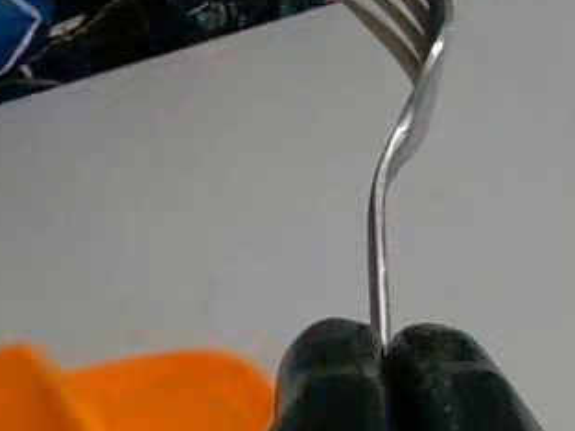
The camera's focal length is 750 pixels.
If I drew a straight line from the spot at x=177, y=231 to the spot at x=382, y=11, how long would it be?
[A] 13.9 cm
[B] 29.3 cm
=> B
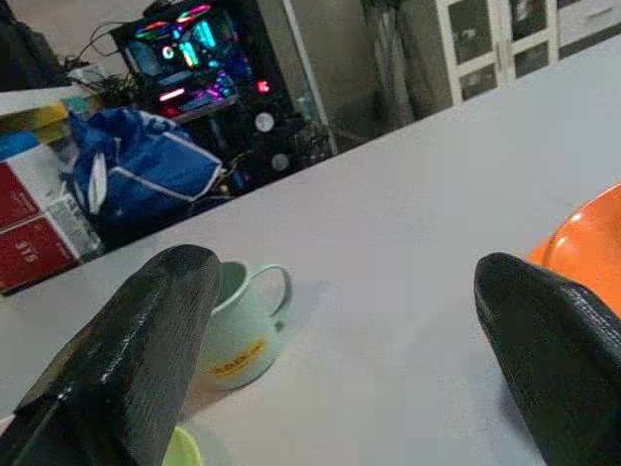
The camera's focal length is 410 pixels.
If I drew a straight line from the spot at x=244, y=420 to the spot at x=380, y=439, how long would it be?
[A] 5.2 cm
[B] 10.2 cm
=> B
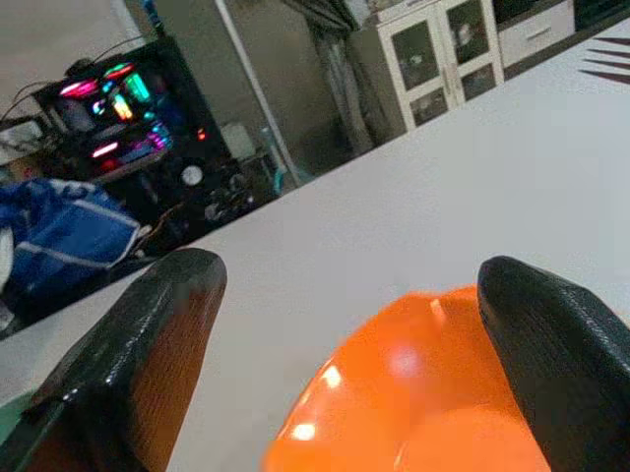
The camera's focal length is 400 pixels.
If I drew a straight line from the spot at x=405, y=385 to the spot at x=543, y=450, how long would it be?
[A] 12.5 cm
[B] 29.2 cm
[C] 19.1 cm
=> C
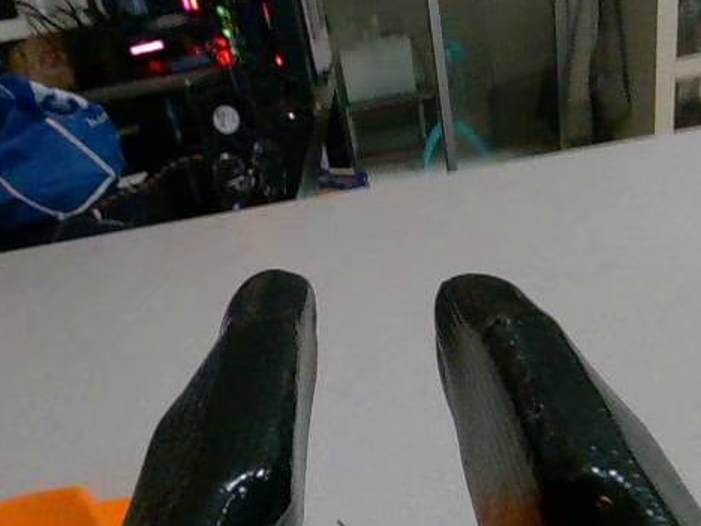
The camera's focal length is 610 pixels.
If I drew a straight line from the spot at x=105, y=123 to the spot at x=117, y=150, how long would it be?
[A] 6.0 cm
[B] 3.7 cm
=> A
